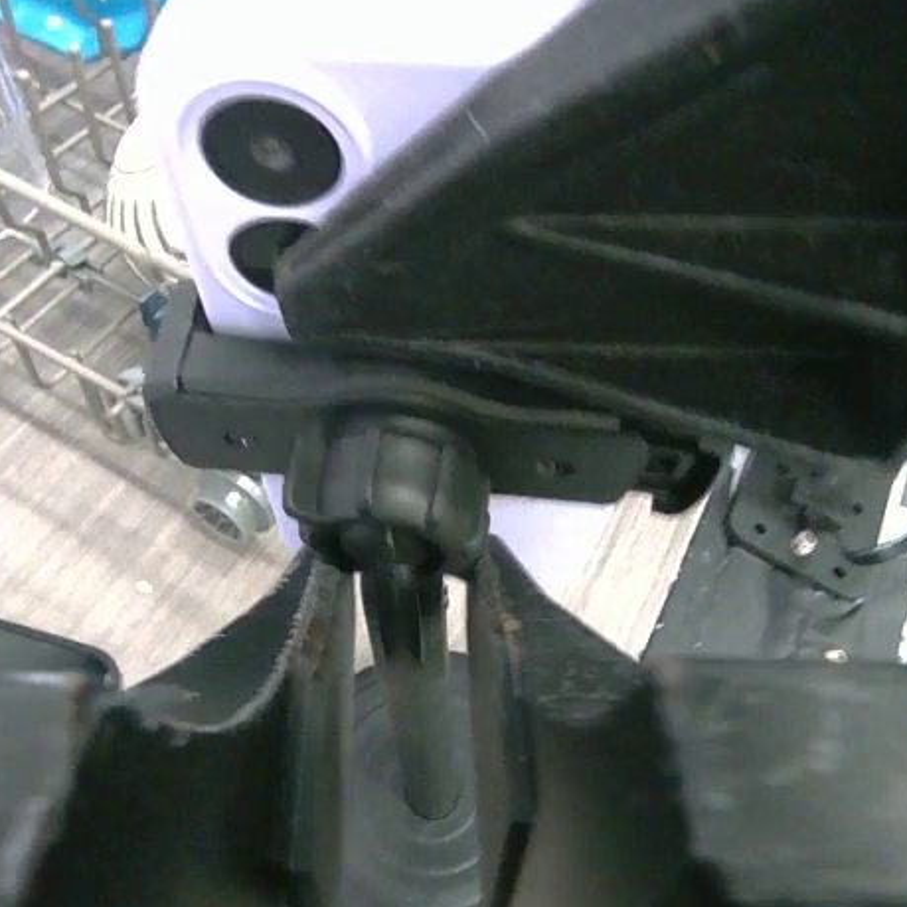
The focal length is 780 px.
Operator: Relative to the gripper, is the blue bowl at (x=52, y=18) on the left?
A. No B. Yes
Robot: B
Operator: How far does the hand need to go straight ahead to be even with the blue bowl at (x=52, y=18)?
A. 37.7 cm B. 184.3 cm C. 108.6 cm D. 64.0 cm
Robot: A
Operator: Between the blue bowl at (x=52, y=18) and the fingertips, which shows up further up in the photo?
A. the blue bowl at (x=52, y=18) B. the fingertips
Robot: A
